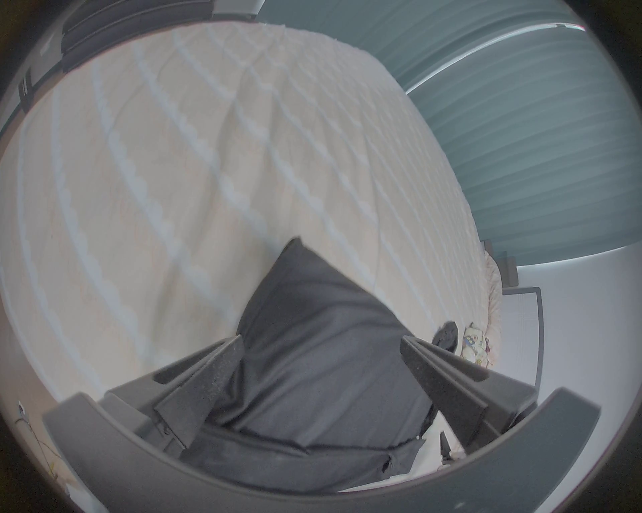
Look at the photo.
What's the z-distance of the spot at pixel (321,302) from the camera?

18.9 centimeters

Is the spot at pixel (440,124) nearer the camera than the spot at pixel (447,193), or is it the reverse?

the spot at pixel (447,193)

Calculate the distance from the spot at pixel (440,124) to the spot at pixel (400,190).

119.0 centimeters

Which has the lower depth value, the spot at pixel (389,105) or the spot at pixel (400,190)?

the spot at pixel (400,190)

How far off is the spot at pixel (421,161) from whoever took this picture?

48.8 centimeters

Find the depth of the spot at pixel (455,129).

86.2 centimeters

